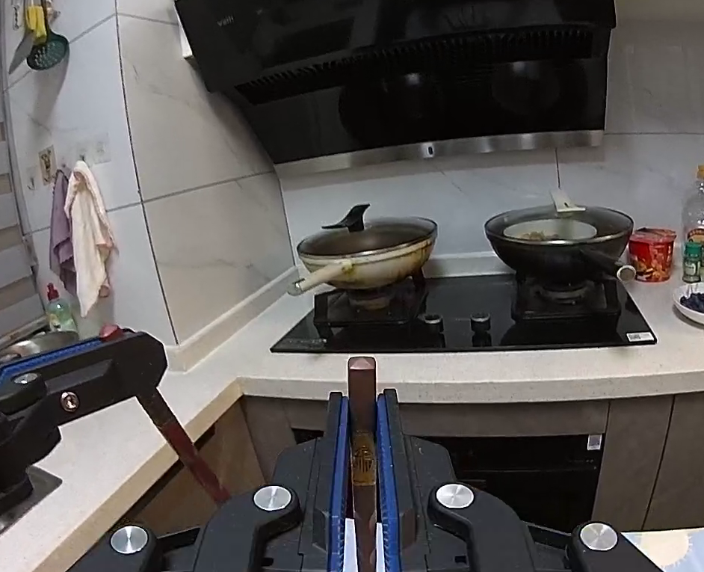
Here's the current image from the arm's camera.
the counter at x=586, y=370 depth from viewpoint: 67cm
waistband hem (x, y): can't see any waistband hem
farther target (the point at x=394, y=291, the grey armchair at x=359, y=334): not in this picture
